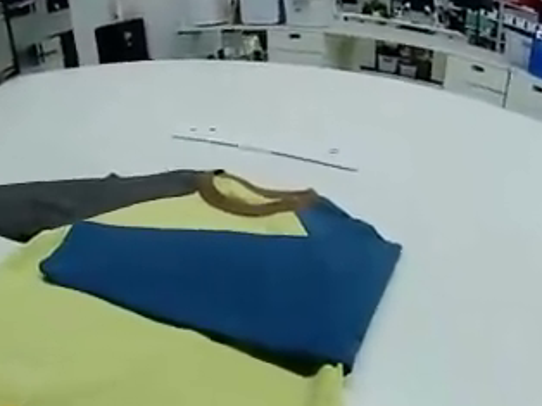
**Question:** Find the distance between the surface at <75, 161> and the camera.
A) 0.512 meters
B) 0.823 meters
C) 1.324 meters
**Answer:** A)

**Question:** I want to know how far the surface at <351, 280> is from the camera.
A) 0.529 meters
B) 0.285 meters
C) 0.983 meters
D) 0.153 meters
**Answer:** B)

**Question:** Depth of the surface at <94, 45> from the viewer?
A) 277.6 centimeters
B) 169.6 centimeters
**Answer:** A)

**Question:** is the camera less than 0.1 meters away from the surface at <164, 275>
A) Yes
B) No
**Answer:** B)

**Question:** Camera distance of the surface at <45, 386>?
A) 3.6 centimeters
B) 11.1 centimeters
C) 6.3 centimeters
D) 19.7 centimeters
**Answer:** D)

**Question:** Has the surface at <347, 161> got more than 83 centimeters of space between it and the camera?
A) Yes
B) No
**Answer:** B)

